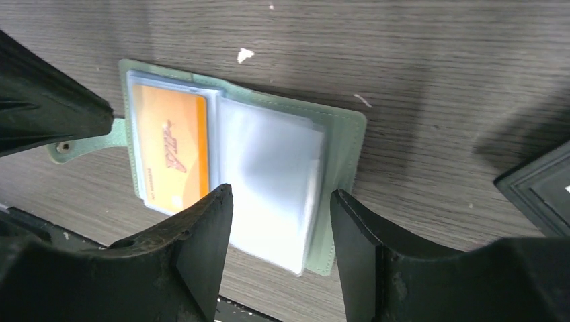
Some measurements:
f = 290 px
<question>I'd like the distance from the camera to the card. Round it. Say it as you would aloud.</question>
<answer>seventeen centimetres</answer>
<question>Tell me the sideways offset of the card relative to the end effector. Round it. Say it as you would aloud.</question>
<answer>seven centimetres left</answer>
